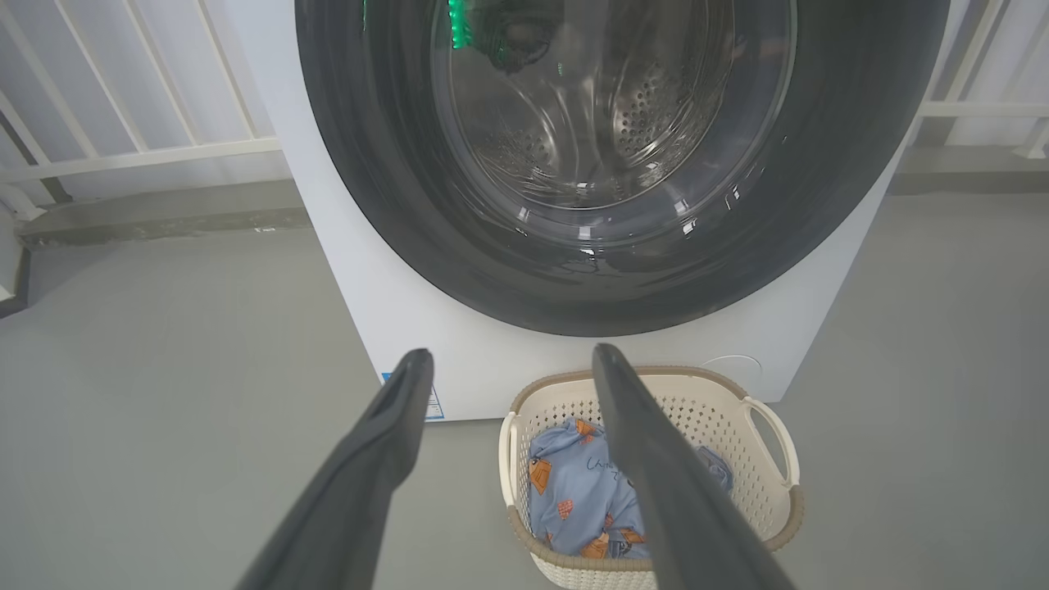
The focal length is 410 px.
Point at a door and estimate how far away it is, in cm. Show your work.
Position in the image: (386, 206)
Edge pixels: (336, 168), (886, 168)
Size in the image = 886 - 336 = 550 px
Real size ~ 45.3 cm
Depth = focal length * real size / size in the image = 410 * 45.3 / 550 = 33.8 cm
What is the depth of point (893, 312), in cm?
73.5
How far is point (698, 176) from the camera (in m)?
0.401
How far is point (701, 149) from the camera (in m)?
0.399
